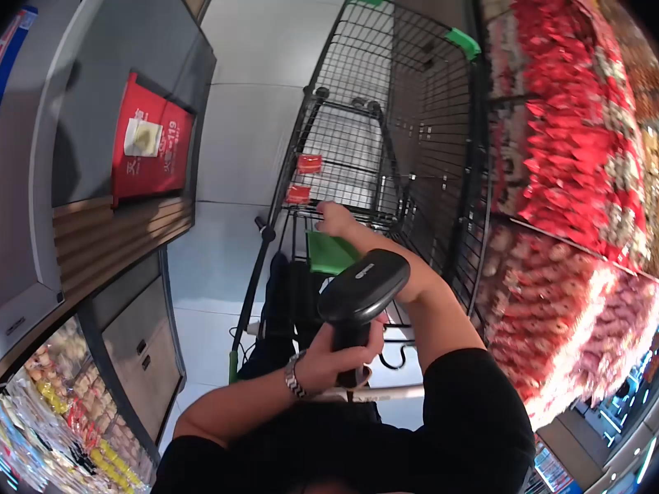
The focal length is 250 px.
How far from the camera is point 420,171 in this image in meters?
0.74

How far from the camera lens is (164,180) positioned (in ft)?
2.44

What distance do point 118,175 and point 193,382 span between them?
136.2 cm

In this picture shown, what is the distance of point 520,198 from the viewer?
0.41m

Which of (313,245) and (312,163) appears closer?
(313,245)

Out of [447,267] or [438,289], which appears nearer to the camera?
[438,289]

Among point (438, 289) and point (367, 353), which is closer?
point (367, 353)

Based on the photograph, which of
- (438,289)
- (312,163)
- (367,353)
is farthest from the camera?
(312,163)

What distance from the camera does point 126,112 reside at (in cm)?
42.3

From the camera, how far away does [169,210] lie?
0.77 m

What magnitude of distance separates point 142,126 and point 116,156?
0.13 metres

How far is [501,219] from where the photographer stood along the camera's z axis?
1.564 feet

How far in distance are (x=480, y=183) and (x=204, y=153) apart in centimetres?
108.0

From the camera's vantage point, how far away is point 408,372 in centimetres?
38.0

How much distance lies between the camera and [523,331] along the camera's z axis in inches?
14.67

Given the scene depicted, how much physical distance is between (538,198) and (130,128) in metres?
0.96

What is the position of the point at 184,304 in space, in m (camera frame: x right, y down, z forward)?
(-0.761, 0.298, 1.155)

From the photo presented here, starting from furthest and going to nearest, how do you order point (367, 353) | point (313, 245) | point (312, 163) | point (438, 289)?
point (312, 163), point (313, 245), point (438, 289), point (367, 353)

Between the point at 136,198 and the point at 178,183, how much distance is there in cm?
28.2

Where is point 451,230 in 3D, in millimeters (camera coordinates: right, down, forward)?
(324, -46, 619)

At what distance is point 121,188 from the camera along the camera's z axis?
49.0cm

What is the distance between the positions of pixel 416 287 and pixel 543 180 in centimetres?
32.7

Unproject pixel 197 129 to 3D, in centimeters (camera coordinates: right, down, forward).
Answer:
(-57.9, -53.1, 93.2)
